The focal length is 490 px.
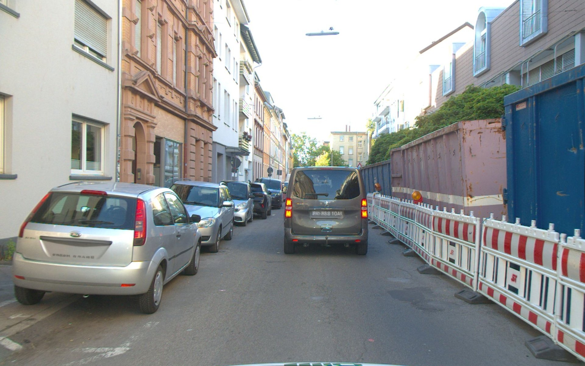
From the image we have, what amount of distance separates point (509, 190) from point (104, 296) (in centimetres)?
501

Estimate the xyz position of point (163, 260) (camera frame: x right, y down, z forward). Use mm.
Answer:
(-1591, 908, 5838)

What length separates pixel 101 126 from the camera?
529 inches

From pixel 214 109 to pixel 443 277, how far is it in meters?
22.1

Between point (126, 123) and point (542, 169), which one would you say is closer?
point (542, 169)

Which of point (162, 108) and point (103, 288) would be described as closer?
point (103, 288)

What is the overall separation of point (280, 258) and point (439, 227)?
3356 mm

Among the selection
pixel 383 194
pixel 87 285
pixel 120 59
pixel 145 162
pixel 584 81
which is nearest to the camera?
pixel 584 81

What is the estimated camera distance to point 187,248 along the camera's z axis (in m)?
7.31

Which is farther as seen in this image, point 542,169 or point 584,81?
point 542,169

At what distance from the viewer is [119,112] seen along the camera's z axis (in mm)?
13978

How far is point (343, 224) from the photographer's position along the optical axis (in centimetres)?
1014

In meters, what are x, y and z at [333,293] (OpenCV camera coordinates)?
(0.52, 1.53, 7.00)

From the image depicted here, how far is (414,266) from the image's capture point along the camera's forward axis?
9500 mm

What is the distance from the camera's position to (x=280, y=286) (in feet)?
24.3

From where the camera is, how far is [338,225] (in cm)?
1010

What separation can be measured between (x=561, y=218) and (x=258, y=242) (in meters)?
8.96

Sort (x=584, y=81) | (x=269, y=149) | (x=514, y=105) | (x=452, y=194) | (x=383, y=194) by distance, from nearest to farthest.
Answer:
1. (x=584, y=81)
2. (x=514, y=105)
3. (x=452, y=194)
4. (x=383, y=194)
5. (x=269, y=149)

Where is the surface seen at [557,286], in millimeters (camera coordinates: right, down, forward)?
(2533, 989, 4787)

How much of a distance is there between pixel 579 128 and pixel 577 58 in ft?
63.4

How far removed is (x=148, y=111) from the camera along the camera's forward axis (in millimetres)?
16411

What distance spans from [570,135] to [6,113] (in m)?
9.24

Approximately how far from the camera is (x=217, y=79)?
2857 cm
